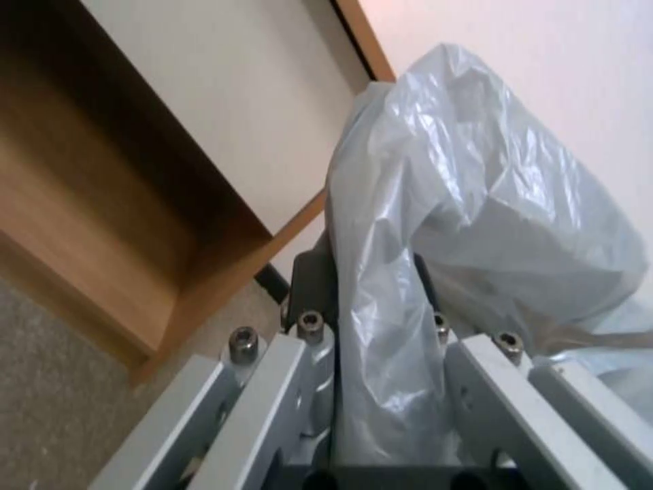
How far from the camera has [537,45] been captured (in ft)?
1.85

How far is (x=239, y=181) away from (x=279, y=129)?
0.177 feet

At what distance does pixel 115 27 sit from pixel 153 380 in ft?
1.16

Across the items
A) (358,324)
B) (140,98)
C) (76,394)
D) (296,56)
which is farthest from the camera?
(140,98)

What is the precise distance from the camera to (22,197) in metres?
0.35

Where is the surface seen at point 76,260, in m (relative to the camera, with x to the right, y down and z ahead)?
(-0.286, 0.017, 0.375)

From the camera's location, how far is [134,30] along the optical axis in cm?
24.4

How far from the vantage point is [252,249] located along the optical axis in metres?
0.35

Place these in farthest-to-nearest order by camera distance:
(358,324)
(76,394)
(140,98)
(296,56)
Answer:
(140,98) > (76,394) > (296,56) > (358,324)

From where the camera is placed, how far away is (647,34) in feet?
1.84

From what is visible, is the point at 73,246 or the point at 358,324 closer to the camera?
the point at 358,324

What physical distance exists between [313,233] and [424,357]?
631 millimetres

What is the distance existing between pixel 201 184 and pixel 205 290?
0.27m

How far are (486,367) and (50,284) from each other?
444 mm

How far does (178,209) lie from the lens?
0.54 meters

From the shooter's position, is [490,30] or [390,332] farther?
[490,30]

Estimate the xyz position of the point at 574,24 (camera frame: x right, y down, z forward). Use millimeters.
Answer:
(426, -278, 552)

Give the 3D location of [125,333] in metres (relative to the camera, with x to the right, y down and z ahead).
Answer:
(-0.241, 0.083, 0.394)

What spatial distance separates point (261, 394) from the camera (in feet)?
0.24

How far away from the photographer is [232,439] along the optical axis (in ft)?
0.21

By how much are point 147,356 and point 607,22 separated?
2.693 ft

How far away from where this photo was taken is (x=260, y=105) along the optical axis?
0.895 ft

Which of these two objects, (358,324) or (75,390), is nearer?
(358,324)
